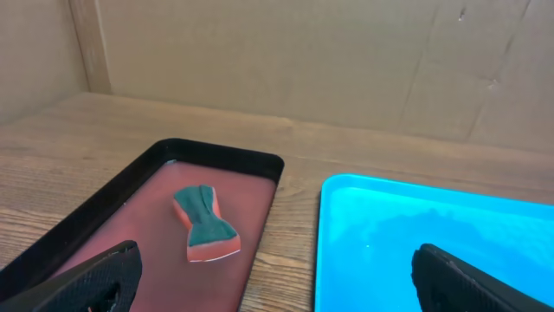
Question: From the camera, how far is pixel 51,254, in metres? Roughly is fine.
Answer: about 0.25 metres

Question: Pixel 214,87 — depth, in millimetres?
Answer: about 622 millimetres

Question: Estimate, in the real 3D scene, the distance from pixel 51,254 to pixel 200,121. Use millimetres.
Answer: about 354 millimetres

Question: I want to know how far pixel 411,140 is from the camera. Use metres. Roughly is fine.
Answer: about 0.57 metres

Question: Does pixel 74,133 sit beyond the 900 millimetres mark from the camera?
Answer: no

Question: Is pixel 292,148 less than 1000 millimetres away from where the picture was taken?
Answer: yes

